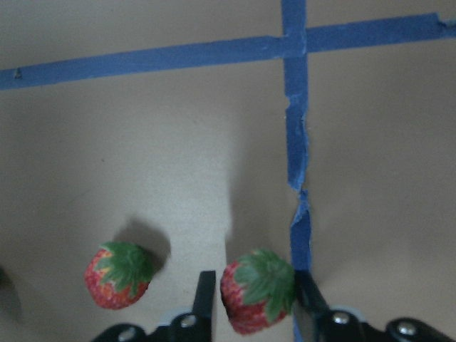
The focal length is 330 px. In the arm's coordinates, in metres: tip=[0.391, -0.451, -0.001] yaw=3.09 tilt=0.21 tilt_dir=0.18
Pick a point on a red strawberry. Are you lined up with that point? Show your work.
Red strawberry: pixel (257, 284)
Spot straight below the gripper: (254, 291)
Error right in the image ≈ 0.005 m
Error up in the image ≈ 0.017 m
Image right, in the arm's axes = (cos(yaw), sin(yaw)) = (cos(3.09), sin(3.09)) = (-0.999, 0.052)
Image up, in the arm's axes = (-sin(yaw), cos(yaw)) = (-0.052, -0.999)
Move = error right × image right + error up × image up = 0.005 × (-0.999, 0.052) + 0.017 × (-0.052, -0.999) = (-0.006, -0.017) m
Goal = tip + move = (0.391, -0.451) + (-0.006, -0.017) = (0.385, -0.468) m
Distance to move = √((-0.006)² + (-0.017)²) = 0.018 m
Lined up (within 0.02 m)? 0.018 < 0.02, so yes
